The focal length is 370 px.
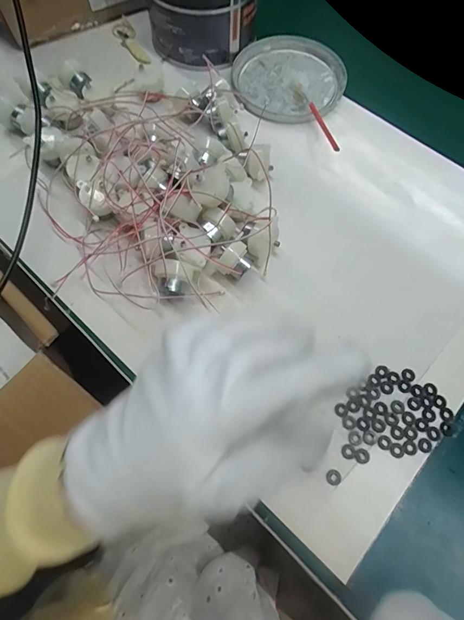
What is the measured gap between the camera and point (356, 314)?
0.32m

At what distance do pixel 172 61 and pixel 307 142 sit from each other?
0.662ft

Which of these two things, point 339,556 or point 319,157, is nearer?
point 339,556

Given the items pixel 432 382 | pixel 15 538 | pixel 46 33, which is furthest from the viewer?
pixel 46 33

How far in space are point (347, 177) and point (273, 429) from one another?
11.84 inches

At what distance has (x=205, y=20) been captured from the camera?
40.2 cm

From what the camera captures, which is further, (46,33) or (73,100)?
(46,33)

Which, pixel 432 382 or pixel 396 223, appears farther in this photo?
pixel 396 223

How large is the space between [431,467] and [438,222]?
22.6 centimetres

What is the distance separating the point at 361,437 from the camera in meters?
0.28

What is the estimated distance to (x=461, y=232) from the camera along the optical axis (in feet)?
1.16

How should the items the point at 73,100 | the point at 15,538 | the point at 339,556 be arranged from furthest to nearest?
1. the point at 73,100
2. the point at 339,556
3. the point at 15,538

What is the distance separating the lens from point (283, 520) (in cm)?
25.9

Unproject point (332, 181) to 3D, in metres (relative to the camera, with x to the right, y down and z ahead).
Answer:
(0.103, -0.131, 0.376)

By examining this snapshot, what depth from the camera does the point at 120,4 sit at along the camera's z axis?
1.512 feet

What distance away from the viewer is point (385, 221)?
0.36 m

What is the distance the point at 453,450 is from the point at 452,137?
90.5 centimetres

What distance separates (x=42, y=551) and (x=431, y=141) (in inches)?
42.92

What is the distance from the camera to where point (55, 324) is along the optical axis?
363mm

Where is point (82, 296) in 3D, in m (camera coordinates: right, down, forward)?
(-0.131, -0.012, 0.323)

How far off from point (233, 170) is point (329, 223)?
0.344ft

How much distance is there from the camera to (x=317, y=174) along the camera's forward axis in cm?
37.7

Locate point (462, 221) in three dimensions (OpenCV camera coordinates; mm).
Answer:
(224, -86, 360)
